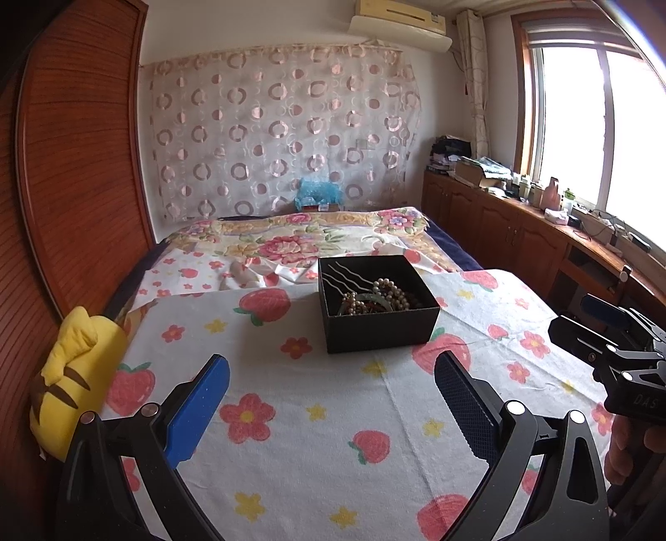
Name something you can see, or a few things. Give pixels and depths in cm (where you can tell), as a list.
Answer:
- strawberry-print cloth [316,437]: 20.0 cm
- floral blanket [300,239]: 122.4 cm
- black open box [377,329]: 27.1 cm
- yellow plush toy [79,375]

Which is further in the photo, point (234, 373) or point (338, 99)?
point (338, 99)

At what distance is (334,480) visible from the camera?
0.539ft

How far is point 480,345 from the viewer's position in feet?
0.953

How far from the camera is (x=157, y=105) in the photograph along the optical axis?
132.8 centimetres

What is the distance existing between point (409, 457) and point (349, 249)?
1008 mm

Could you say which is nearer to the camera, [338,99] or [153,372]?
[153,372]

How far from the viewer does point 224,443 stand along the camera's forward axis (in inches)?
7.30

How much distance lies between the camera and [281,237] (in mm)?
1251

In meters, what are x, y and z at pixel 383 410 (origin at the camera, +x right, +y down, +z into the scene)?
(0.049, 0.124, 0.224)

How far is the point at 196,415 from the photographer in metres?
0.074

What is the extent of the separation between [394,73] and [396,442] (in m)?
2.392

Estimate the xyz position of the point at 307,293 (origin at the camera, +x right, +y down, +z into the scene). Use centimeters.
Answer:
(-3.8, 1.6, 38.6)

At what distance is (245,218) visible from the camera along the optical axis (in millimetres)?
1406

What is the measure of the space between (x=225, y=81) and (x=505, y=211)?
2214 mm

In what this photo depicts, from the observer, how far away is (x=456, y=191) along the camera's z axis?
1.740 m

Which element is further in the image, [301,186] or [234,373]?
[301,186]

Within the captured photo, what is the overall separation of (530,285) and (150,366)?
1649 millimetres
